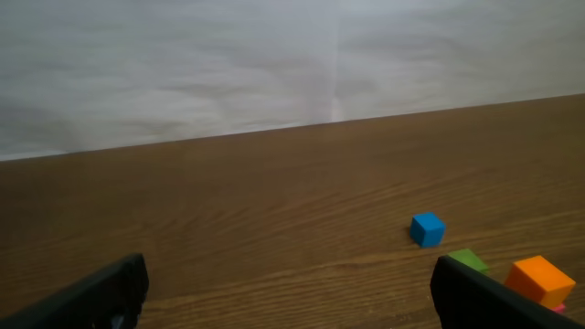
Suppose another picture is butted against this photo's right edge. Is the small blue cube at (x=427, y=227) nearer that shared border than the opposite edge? yes
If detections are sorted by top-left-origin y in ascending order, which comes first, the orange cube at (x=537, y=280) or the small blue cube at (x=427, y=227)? the small blue cube
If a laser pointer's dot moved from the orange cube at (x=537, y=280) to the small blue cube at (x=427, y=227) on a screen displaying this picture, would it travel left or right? left
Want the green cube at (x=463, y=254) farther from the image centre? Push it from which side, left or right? left
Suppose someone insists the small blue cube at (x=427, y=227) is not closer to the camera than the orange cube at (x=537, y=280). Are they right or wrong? right
